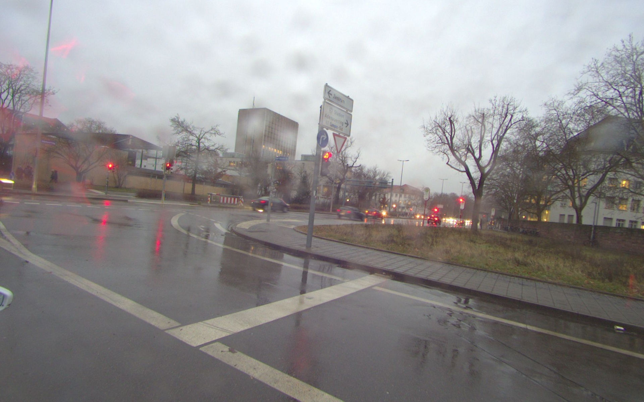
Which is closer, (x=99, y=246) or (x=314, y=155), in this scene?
(x=99, y=246)

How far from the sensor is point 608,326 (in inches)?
248

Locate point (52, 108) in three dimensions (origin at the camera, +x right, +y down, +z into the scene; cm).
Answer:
(-866, -314, 1058)

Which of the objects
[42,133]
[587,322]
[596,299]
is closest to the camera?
[587,322]

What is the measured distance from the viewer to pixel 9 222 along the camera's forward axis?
10.1 meters

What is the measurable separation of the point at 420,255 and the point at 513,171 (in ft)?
153

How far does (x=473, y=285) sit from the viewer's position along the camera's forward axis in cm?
802

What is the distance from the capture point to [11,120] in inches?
484

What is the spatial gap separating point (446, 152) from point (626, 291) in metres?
18.5

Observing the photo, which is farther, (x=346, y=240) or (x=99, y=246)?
(x=346, y=240)

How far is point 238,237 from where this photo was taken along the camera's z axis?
12.6 m

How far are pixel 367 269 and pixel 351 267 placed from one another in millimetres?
464

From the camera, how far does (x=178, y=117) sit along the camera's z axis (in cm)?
5024

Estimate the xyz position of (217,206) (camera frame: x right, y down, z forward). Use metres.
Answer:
(-9.35, -0.29, 29.17)

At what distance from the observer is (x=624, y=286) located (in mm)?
9294

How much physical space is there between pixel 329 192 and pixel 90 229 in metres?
59.2

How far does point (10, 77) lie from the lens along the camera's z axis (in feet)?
39.7

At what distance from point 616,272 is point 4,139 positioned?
20.2 metres

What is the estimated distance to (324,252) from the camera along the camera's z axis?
1046 centimetres

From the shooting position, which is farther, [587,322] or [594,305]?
[594,305]

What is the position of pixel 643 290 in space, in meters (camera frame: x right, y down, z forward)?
(8.83, 2.15, 9.13)

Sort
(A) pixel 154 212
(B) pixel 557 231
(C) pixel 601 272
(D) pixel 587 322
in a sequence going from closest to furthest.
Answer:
(D) pixel 587 322, (C) pixel 601 272, (A) pixel 154 212, (B) pixel 557 231

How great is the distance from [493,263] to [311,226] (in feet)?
29.5
